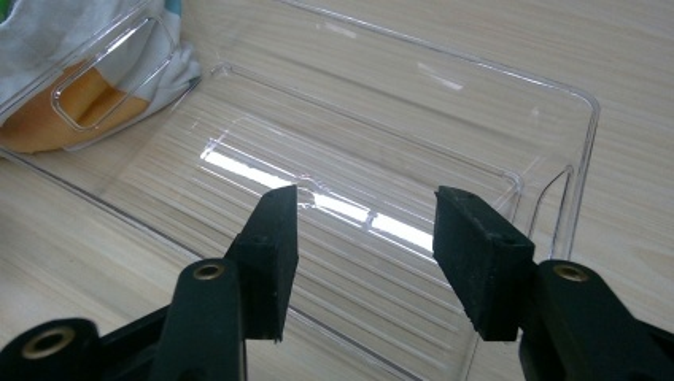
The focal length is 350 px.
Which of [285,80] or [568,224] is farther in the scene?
[285,80]

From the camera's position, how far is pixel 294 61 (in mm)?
294

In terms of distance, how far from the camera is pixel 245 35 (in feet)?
1.018

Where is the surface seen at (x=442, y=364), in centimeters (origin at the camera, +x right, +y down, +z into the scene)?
(5.6, 9.2, 18.0)

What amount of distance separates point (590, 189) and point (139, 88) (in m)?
0.322

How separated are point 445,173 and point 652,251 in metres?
0.130

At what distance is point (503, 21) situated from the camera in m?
0.317

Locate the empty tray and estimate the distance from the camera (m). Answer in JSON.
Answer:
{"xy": [555, 88], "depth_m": 0.276}

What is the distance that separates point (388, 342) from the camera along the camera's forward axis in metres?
0.186

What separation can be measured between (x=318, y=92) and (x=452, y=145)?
11.1cm

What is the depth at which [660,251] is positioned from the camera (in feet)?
0.686

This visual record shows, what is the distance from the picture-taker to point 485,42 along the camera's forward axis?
303 mm

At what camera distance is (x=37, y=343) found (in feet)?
0.175

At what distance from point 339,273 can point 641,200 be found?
0.205 m

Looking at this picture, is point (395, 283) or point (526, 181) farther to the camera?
point (526, 181)

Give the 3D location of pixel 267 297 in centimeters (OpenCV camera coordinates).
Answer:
(-1.5, 2.3, 7.4)

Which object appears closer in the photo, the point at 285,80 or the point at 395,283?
the point at 395,283

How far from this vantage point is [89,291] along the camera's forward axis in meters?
0.201
